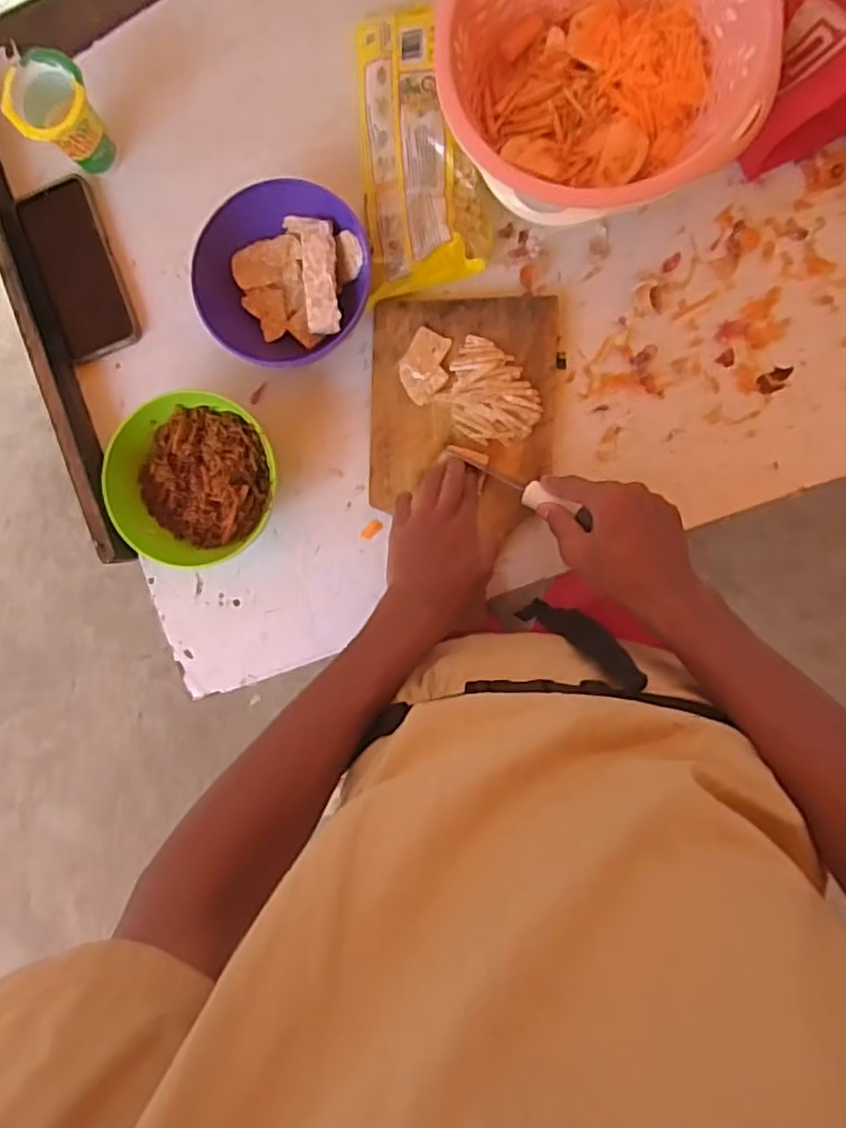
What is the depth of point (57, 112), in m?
0.585
